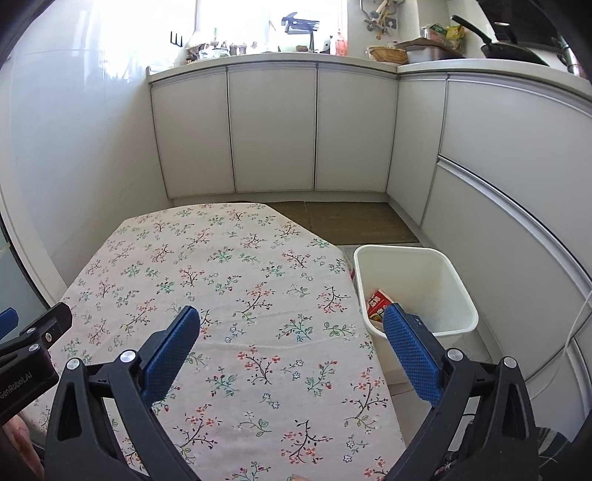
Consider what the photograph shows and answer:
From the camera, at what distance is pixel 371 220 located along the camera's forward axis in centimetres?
107.0

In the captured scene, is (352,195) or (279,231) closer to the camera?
(279,231)

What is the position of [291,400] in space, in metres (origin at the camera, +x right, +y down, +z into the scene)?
(0.000, 0.178, 0.218)

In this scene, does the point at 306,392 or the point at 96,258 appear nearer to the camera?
the point at 306,392

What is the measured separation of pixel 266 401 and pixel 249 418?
0.099 feet

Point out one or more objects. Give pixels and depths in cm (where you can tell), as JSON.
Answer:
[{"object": "red printed package", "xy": [377, 302], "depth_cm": 50.2}, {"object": "counter", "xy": [370, 59]}, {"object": "brown mat", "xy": [343, 221], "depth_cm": 105.8}, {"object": "white plastic bin", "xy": [449, 273], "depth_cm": 39.3}]

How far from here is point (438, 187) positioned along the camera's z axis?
2.273 ft

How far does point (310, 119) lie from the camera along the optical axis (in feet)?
3.07

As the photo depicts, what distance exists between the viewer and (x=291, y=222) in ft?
1.79

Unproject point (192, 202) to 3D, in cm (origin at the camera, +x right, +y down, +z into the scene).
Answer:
(-54.6, -23.6, 116.7)

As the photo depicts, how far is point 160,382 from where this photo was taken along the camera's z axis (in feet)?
0.21

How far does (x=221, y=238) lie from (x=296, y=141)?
723 mm

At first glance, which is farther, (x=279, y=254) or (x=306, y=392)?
(x=279, y=254)

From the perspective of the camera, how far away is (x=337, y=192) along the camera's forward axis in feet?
3.87

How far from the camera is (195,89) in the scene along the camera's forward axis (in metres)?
0.81

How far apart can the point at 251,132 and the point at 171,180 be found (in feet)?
1.63

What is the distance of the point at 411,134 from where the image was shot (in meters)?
0.82

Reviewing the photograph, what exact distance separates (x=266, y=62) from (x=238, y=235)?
827mm
